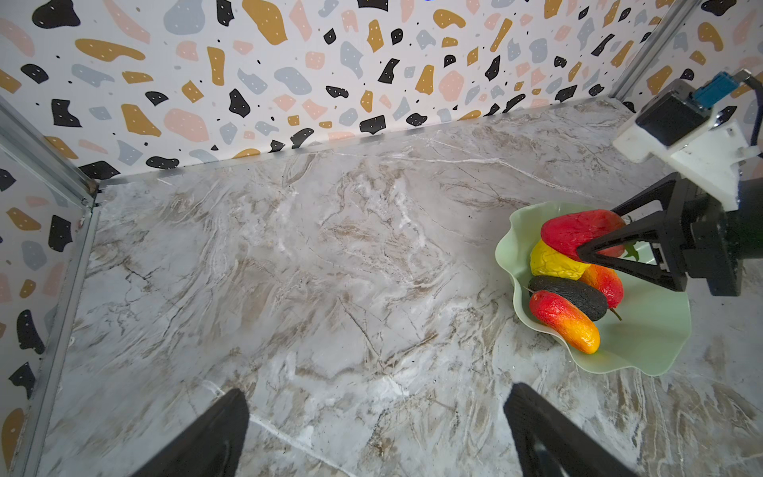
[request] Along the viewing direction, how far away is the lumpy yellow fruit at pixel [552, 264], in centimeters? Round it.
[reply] 35
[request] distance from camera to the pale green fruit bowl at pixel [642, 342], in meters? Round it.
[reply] 0.31
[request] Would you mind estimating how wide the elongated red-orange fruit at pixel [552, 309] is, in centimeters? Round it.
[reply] 3
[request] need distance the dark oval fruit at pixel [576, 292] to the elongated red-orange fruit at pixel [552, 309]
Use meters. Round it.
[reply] 0.06
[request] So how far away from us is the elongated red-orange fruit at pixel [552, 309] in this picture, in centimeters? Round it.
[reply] 31
